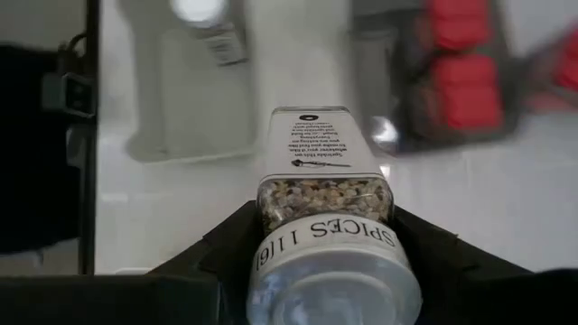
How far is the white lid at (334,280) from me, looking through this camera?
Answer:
7.3 centimetres.
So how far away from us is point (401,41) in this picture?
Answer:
Point (401,41) sits about 35.7 centimetres away.
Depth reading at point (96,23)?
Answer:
I'd estimate 38.8 centimetres.
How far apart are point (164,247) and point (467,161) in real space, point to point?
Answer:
Around 38.0 centimetres, point to point.
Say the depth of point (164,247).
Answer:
Around 35.9 centimetres.
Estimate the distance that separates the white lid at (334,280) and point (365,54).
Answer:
They're about 34.1 centimetres apart.
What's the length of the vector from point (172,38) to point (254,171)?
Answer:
Somewhere around 20.7 centimetres.
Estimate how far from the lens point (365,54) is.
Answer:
36.0 centimetres from the camera.
